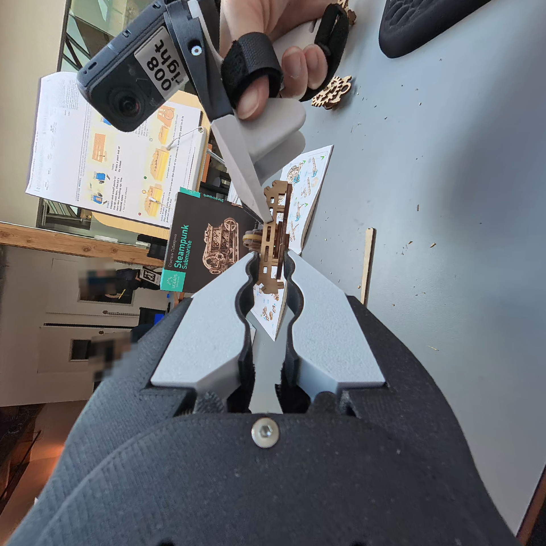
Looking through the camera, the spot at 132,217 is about 0.554 m away.
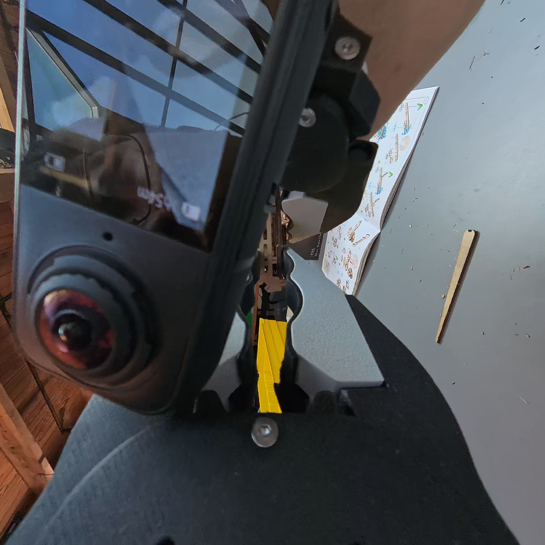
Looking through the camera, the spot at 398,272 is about 0.271 m away.
